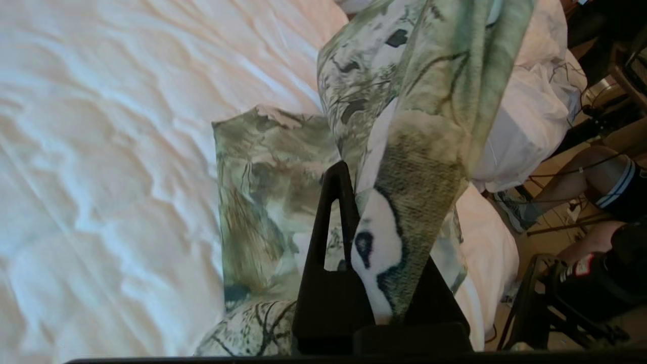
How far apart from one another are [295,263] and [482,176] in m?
0.938

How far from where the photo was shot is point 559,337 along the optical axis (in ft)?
1.572

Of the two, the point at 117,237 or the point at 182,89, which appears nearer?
the point at 117,237

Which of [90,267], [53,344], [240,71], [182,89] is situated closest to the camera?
[53,344]

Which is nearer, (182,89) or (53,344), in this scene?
(53,344)

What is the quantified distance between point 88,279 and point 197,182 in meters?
0.127

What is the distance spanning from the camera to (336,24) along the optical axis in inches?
23.79

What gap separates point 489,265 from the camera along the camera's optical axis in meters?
0.508

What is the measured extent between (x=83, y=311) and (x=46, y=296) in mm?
27

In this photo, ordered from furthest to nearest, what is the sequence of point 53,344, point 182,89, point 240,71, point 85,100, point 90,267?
point 240,71 → point 182,89 → point 85,100 → point 90,267 → point 53,344

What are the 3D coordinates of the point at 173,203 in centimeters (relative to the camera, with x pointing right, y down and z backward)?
(-14.7, 1.8, -31.9)

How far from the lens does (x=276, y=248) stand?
0.344 meters

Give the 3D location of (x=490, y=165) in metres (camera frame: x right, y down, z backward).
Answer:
(0.534, -0.065, -1.043)

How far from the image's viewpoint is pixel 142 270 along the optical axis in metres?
0.280

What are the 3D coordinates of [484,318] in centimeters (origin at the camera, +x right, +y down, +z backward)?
(22.9, 19.0, -46.1)

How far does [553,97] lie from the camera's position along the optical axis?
39.08 inches

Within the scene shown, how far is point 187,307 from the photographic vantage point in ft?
0.933

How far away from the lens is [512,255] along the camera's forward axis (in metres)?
0.571

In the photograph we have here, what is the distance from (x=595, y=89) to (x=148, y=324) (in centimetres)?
152.6

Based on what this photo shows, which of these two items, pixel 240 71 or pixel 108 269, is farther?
pixel 240 71

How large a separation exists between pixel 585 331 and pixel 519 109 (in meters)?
0.677

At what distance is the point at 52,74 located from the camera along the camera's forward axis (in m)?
0.320

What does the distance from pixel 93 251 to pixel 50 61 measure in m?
0.203
